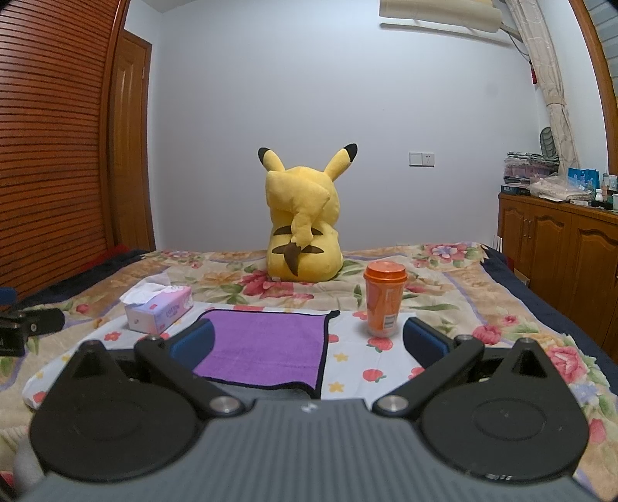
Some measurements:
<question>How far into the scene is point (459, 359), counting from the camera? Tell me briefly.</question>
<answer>Depth: 72 mm.</answer>
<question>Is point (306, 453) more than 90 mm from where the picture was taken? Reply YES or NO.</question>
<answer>NO</answer>
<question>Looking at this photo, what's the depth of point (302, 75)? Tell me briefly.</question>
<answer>Approximately 1619 mm.</answer>
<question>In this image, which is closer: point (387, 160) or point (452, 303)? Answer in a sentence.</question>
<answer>Point (452, 303) is closer to the camera.</answer>
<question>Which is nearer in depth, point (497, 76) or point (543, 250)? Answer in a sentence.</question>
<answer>The closer one is point (543, 250).</answer>
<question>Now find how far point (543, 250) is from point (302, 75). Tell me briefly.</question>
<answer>Best guess: 1792 mm.</answer>
